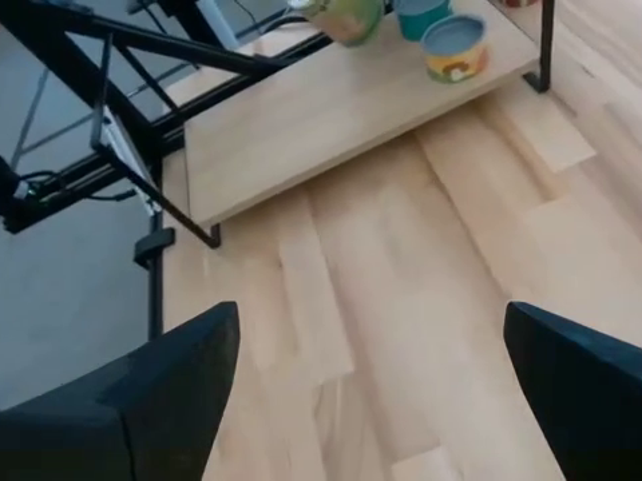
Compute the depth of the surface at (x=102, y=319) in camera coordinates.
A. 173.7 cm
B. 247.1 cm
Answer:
A
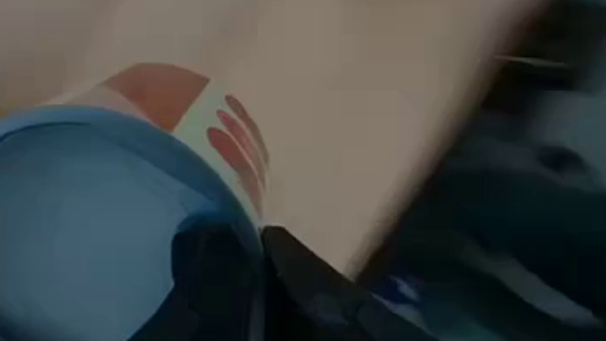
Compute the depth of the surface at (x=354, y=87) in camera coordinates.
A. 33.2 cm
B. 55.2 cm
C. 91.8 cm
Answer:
A
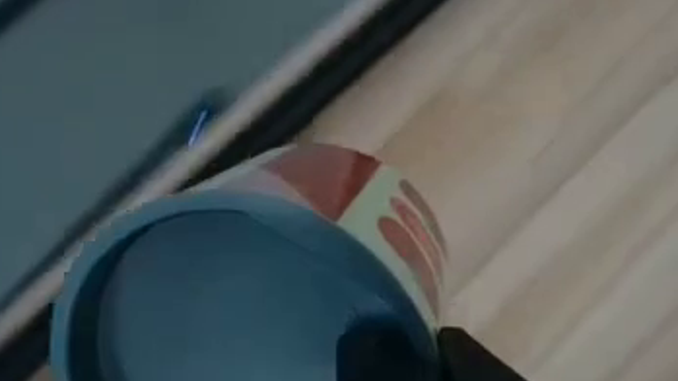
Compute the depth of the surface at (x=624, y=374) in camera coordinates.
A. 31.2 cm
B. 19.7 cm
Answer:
A
